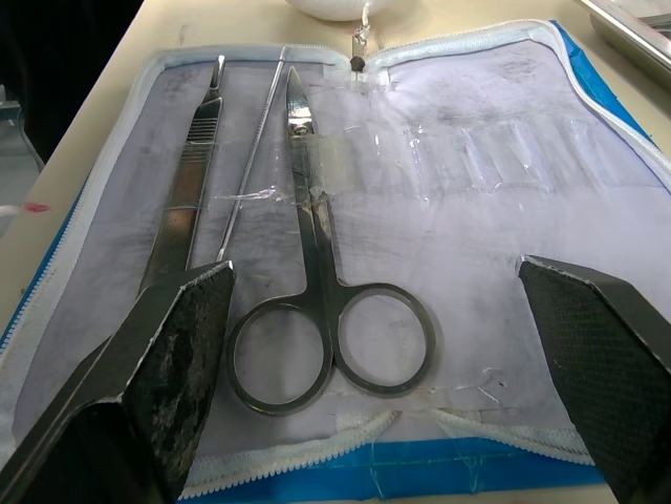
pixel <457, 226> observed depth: 11.1 cm
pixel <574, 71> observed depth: 15.5 cm
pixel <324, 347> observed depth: 9.3 cm
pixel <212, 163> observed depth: 12.9 cm
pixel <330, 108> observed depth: 14.4 cm
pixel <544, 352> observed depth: 9.0 cm
